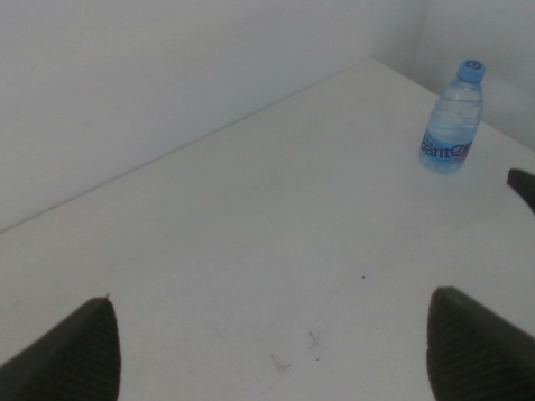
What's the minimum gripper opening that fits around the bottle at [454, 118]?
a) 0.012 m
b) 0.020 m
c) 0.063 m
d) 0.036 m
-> c)
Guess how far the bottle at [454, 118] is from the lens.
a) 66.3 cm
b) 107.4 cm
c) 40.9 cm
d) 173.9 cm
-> a)
